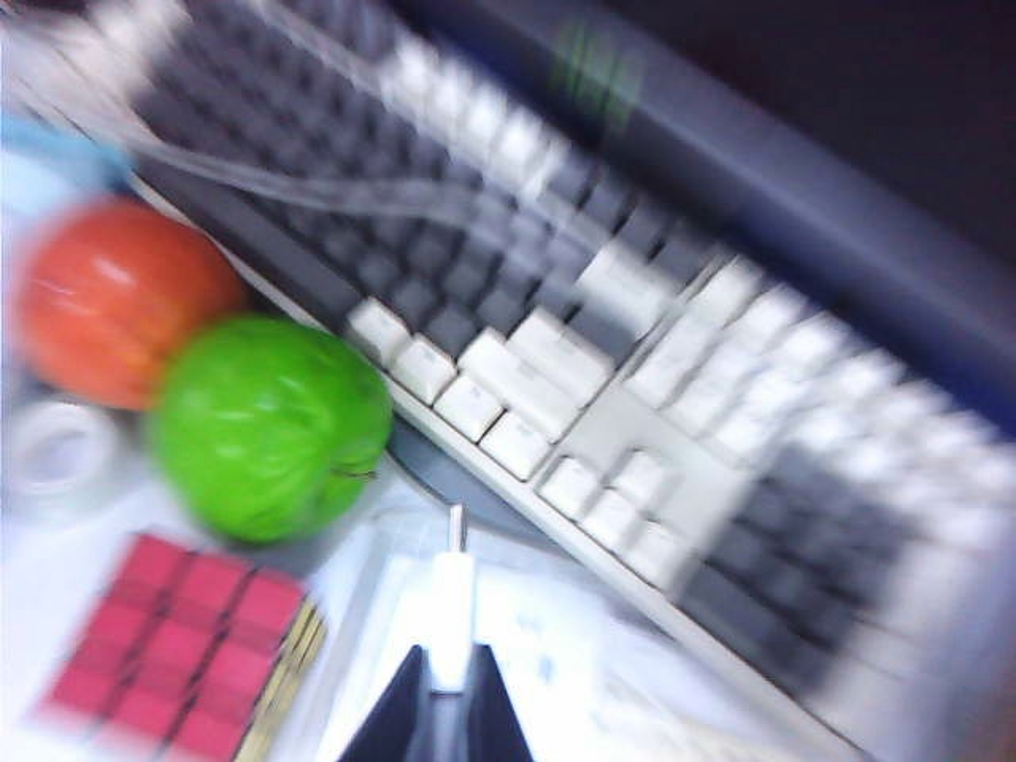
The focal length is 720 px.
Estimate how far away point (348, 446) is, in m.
0.247
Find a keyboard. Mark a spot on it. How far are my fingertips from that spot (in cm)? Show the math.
Where the fingertips would meet: pixel (449, 659), depth ≈ 9.6 cm
Keyboard: pixel (785, 496), depth ≈ 27.2 cm
Ahead = object depth − fingertip depth = 27.2 − 9.6 = 17.6 cm
Right of the fingertips ≈ 11.0 cm
Down from the fingertips ≈ 0.7 cm
Straight-line distance = √(ahead² + right² + down²) = √(17.6² + 11.0² + 0.7²) = 20.8 cm
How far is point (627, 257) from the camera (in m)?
0.305
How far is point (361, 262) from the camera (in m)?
0.299
